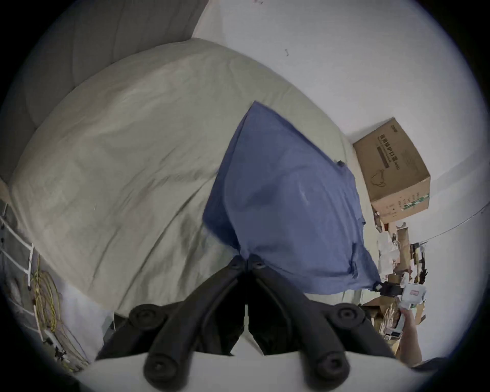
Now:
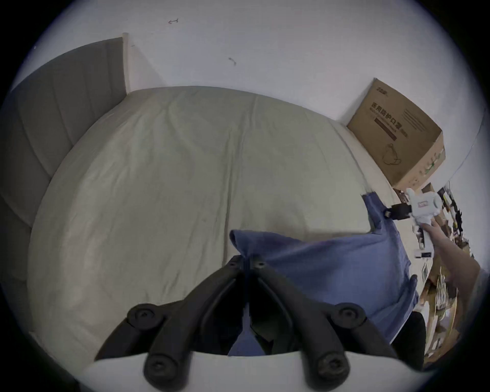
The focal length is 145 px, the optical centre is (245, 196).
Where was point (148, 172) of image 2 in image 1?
[210, 88]
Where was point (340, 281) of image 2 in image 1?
[312, 205]
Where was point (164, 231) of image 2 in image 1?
[215, 117]
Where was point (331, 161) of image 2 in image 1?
[327, 149]
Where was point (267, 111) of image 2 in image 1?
[295, 99]
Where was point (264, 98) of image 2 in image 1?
[296, 90]
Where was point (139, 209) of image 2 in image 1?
[201, 101]
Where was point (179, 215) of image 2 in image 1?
[227, 115]
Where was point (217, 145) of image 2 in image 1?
[257, 97]
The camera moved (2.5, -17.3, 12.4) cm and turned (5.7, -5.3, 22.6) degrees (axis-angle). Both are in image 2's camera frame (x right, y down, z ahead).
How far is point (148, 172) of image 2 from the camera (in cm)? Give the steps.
Match in image 1: (210, 88)
Lens distortion: too large to triangulate
Depth by eye ≈ 25.2 cm
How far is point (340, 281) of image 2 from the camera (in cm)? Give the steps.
Match in image 1: (312, 205)
Lens distortion: too large to triangulate
Depth by eye ≈ 19.7 cm
